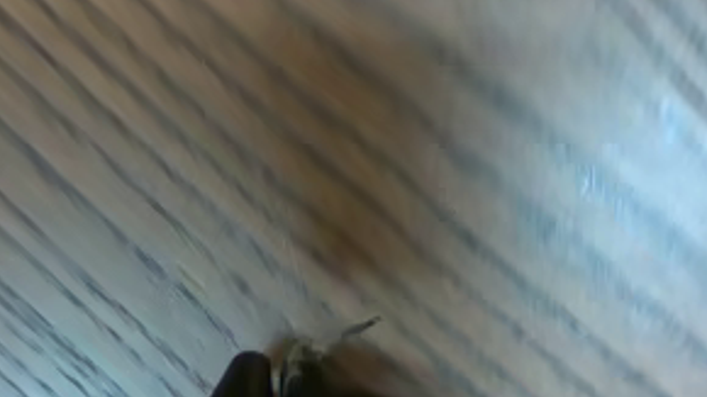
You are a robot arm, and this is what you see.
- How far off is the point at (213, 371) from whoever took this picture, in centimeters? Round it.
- about 12 cm
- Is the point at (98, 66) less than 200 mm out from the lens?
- yes
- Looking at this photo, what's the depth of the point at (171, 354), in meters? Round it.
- about 0.12 m
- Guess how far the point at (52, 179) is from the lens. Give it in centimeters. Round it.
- about 11 cm
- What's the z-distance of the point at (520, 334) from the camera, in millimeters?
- about 121 mm
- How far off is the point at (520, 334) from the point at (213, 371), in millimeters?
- about 46 mm
